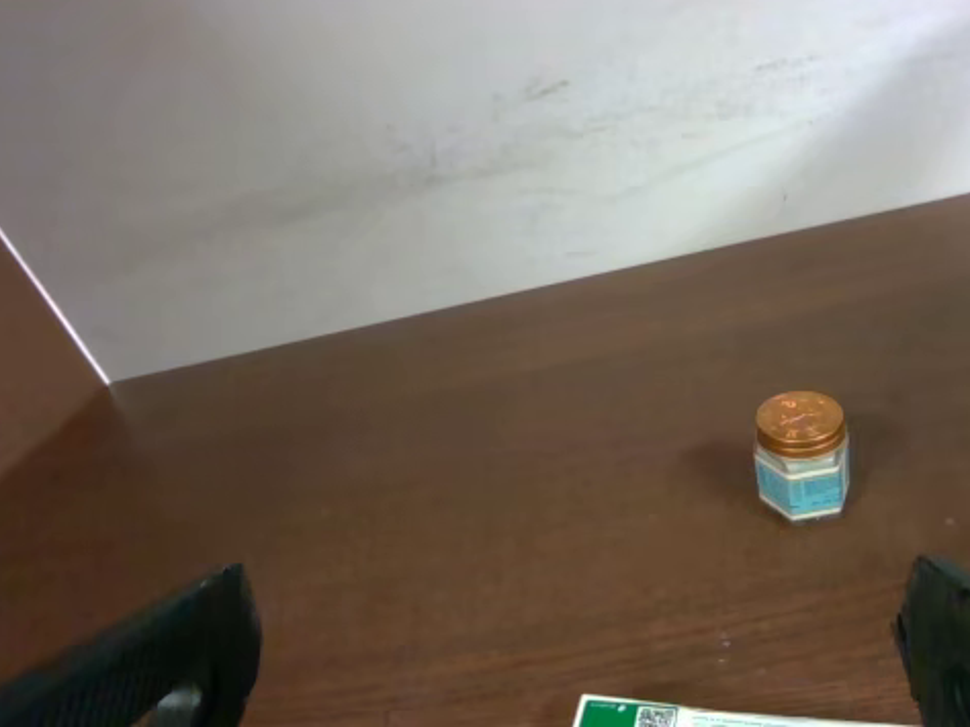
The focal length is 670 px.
The small jar right of the gripper? Format: JSON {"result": true}
How far does the arm still need to advance before the fingertips are even with the small jar (inches)? Format: JSON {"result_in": 7}
